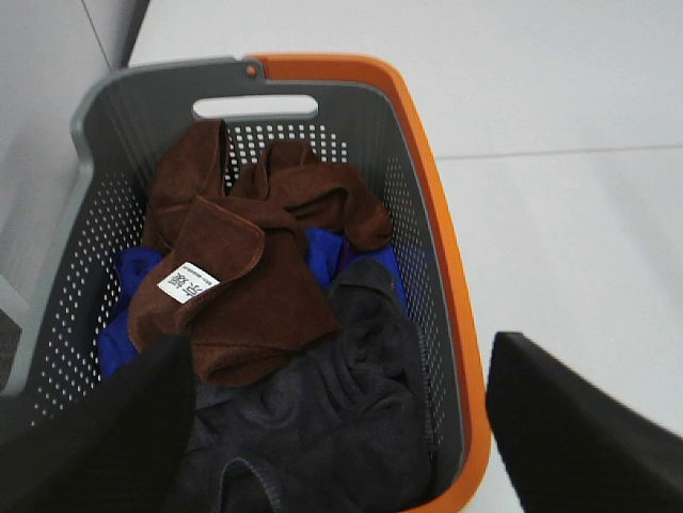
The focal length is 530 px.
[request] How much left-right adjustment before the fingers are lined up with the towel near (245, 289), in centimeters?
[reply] 6.3 centimeters left
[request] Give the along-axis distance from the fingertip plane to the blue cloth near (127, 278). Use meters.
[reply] 0.289 meters
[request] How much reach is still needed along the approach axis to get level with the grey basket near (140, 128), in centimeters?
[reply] 38.0 centimeters
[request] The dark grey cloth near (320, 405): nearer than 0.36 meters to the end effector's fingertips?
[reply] yep
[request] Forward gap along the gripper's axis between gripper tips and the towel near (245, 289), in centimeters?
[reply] 23.5 centimeters
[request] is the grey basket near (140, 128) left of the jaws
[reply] yep
